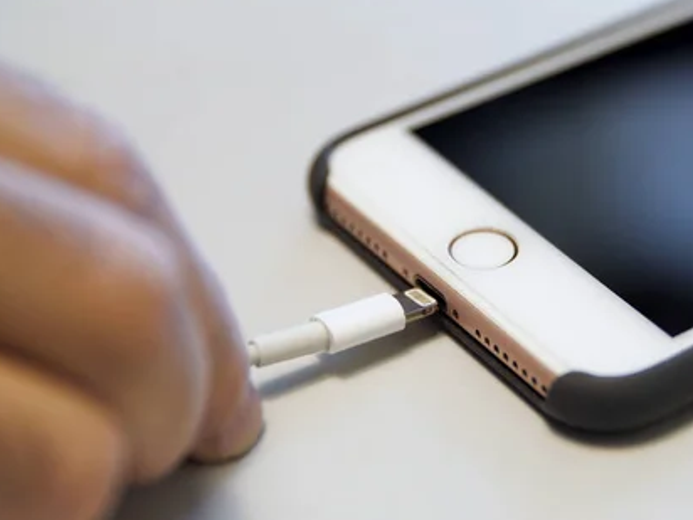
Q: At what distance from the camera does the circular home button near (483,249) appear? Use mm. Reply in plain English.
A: The camera is 296 millimetres from the circular home button near (483,249).
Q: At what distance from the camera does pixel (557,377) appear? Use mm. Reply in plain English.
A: The camera is 267 millimetres from pixel (557,377).
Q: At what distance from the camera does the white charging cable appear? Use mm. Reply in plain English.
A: The camera is 282 millimetres from the white charging cable.
